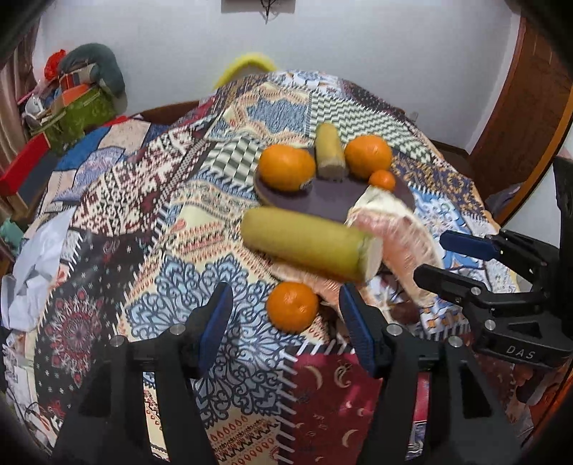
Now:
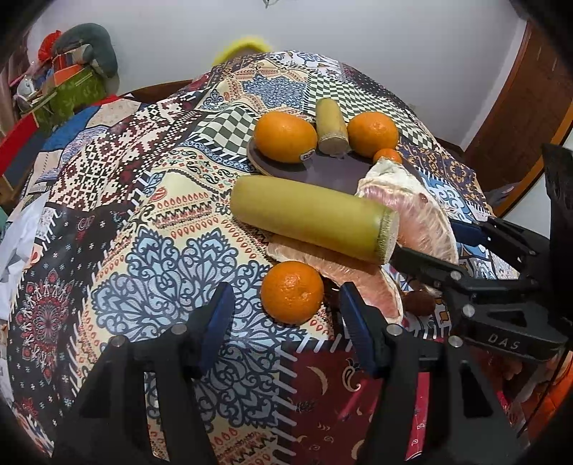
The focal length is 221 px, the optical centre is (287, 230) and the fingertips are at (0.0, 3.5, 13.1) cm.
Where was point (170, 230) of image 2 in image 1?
[191, 256]
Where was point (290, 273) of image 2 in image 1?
[290, 289]
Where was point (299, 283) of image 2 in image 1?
[297, 298]
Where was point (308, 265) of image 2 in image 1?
[304, 283]
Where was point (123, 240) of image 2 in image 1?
[151, 265]
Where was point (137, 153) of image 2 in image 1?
[155, 184]
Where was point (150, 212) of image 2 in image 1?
[173, 241]
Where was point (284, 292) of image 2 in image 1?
[286, 305]
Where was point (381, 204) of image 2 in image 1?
[366, 230]
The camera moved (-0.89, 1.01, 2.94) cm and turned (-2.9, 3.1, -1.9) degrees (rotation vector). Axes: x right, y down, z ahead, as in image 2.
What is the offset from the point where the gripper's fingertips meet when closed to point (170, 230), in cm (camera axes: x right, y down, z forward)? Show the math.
Match in image 1: (191, 256)
Lens distortion: too large to triangulate
Depth: about 13.4 cm
Right of the camera: about -7.9 cm
Down from the camera: about 0.0 cm
Offset = (right, down, depth) - fingertips = (-7.9, 0.0, 13.4) - (0.0, 3.5, 13.1) = (-7.9, -3.5, 0.3) cm
If I closed now, would that point be between the fingertips? no
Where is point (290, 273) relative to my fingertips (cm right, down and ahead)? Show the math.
Match in image 1: (290, 289)
Lens distortion: small
Corrected for the turn = (290, 289) rotated by (2.9, -3.1, 1.9) degrees = (276, 277)
Parallax in x = 276 - 290 = -14 px
Pixels from centre = 276 - 287 = -11 px
Depth = (focal length * move right - pixels from centre * move ahead) / parallax = (221 * (-0.89) - (-11) * 2.94) / (-14) = (-196.69 - (-32.34)) / (-14) = -164.35 / (-14) = 11.7 cm
Right of the camera = (x - centre x) * depth / focal length = (290 - 287) * 11.7 / 221 = 0.2 cm
Down from the camera = (y - centre y) * depth / focal length = (273 - 230) * 11.7 / 221 = 2.3 cm
Offset = (right, down, depth) - fingertips = (0.2, 2.3, 11.7) - (0.0, 3.5, 13.1) = (0.2, -1.2, -1.4) cm
If I closed now, would that point be between the fingertips? maybe
